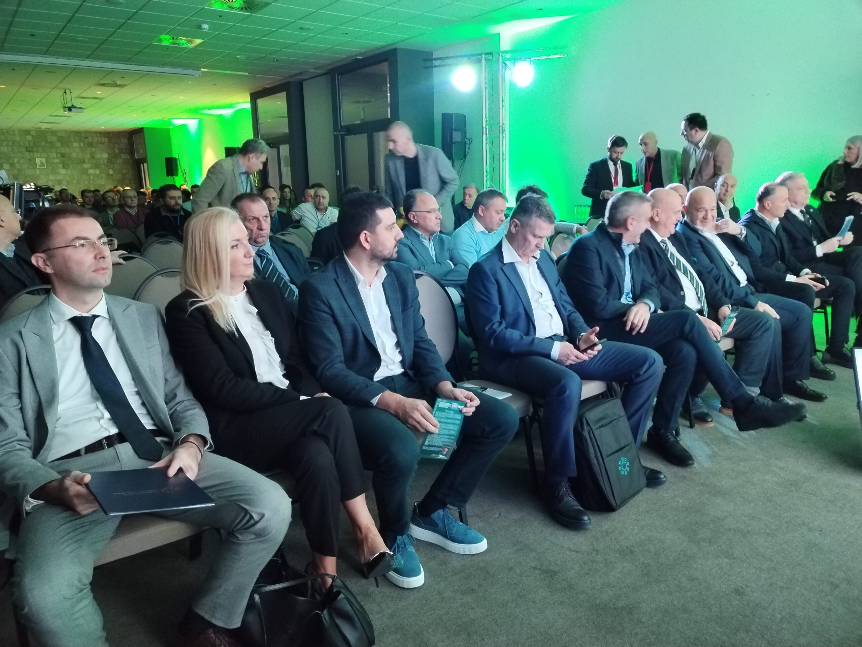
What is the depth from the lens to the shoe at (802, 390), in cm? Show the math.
Edges: (783, 383), (826, 399)
Actual size across the view ≈ 28.4 cm
Size in the image = √((826 - 783)² + (399 - 383)²) = 46 px
Focal length ≈ 650 px
Depth = focal length × actual size / size in the image = 650 × 28.4 / 46 = 401.3 cm
